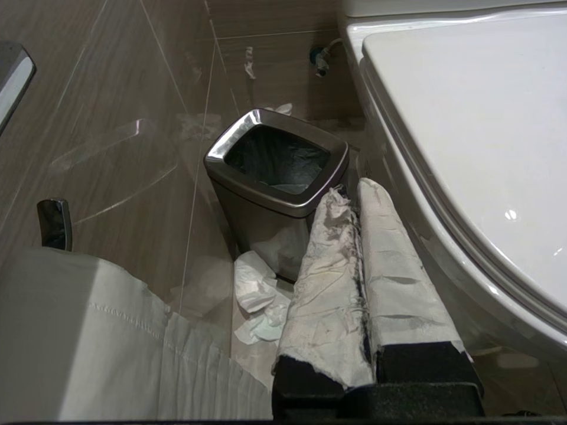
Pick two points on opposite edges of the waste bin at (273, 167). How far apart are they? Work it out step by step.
True span: about 28.1 cm
Edge pixels: (238, 244), (296, 119)
Span in pixels = sqrt((296 - 238)^2 + (244 - 119)^2) = 138 px
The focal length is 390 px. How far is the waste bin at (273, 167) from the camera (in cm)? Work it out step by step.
Depth = focal length * true span / span in pixels = 390 * 28.1 / 138 = 79.4 cm
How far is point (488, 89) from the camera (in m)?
0.477
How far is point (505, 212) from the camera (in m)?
0.380
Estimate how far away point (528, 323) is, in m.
0.350
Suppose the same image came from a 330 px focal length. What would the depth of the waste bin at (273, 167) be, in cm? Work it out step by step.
Depth = focal length * true span / span in pixels = 330 * 28.1 / 138 = 67.2 cm
